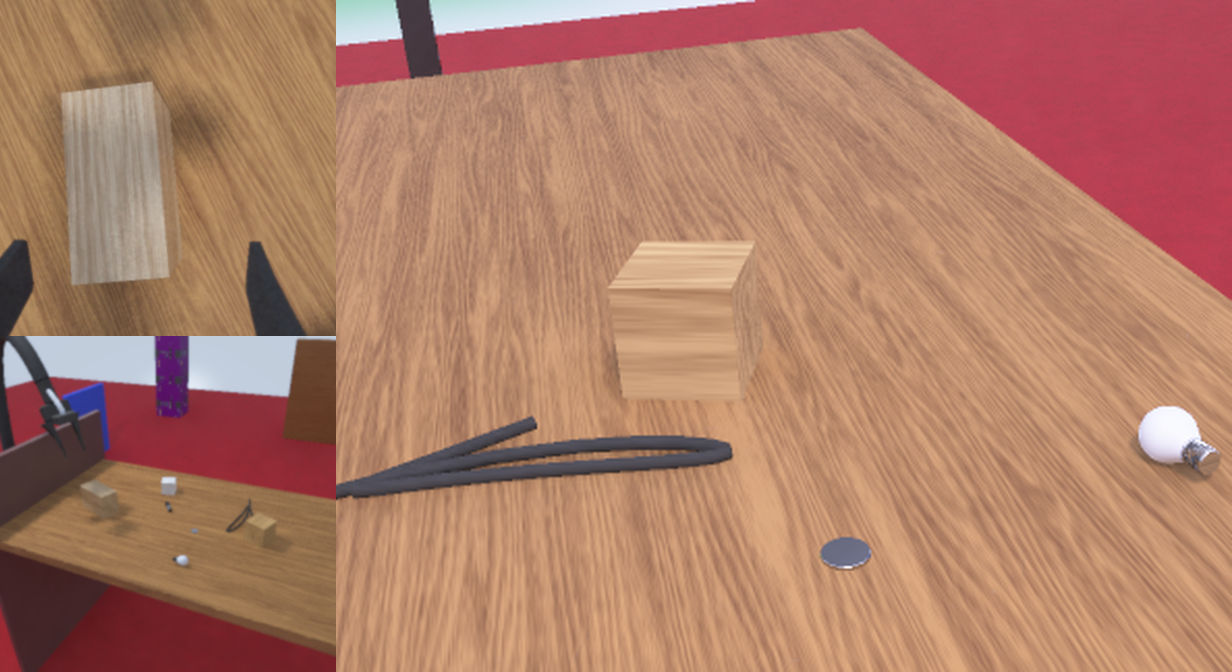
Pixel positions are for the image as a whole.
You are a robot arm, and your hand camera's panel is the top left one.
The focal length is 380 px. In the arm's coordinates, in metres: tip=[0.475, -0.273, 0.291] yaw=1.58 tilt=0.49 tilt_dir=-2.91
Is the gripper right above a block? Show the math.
Block: pixel (120, 184)
Spot straight below the gripper: (194, 223)
Offset right in the image: about -0.039 m
Offset up in the image: about 0.026 m
Image right, in the arm's axes = (cos(yaw), sin(yaw)) = (cos(1.58), sin(1.58)) = (-0.009, 1.000)
Image up, in the arm's axes = (-sin(yaw), cos(yaw)) = (-1.000, -0.009)
Move = offset right * image right + offset up * image up = -0.039 * (-0.009, 1.000) + 0.026 * (-1.000, -0.009) = (-0.026, -0.039) m
New position = tip + move = (0.475, -0.273) + (-0.026, -0.039) = (0.449, -0.312) m
Distance to move = sqrt((-0.026)^2 + (-0.039)^2) = 0.047 m
Lined up (within 0.02 m)? 0.047 >= 0.02, so no
